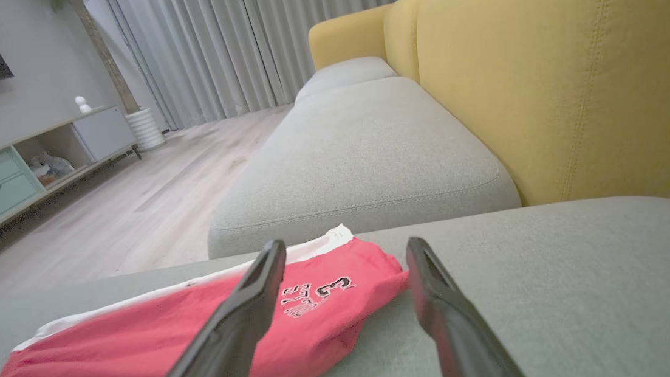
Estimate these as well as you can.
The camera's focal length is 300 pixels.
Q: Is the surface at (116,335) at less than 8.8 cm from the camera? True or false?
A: false
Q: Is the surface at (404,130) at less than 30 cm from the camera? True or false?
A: false
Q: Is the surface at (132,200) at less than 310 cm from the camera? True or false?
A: true
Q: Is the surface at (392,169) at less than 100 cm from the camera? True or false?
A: true
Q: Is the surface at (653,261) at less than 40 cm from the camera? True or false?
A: true
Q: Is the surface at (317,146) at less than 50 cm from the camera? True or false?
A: false
